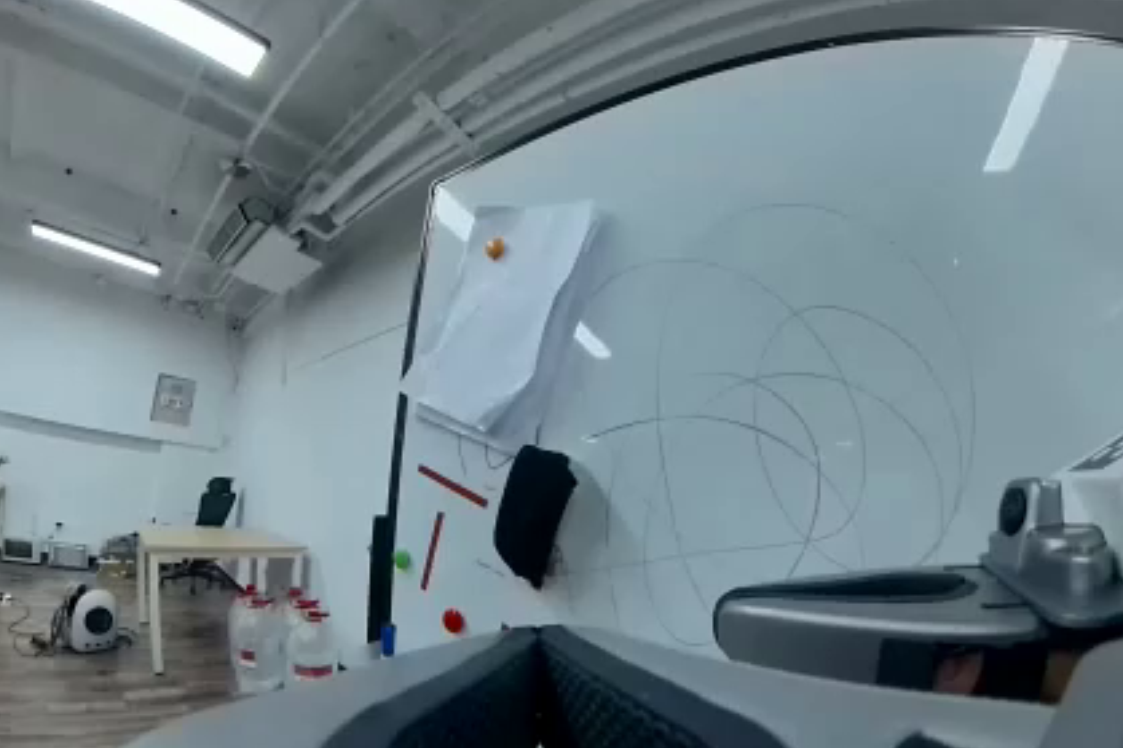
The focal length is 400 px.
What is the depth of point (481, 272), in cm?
53.5
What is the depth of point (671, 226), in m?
0.396
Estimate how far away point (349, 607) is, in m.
2.152
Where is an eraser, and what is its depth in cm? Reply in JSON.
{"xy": [532, 513], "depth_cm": 37.1}
